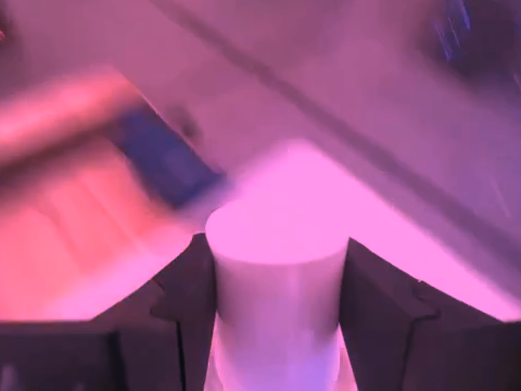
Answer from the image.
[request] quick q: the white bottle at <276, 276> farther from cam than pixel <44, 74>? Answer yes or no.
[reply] No
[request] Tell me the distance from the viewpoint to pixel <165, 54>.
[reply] Approximately 2.13 meters.
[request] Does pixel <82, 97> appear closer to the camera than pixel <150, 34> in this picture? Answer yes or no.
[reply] Yes
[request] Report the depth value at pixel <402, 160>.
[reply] Depth: 1.76 meters.
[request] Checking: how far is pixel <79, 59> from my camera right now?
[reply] Looks like 2.02 meters.
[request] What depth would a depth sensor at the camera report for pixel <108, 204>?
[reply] Roughly 0.54 meters from the viewpoint.
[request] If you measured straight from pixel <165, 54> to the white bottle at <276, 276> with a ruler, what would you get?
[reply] Just about 2.31 meters.
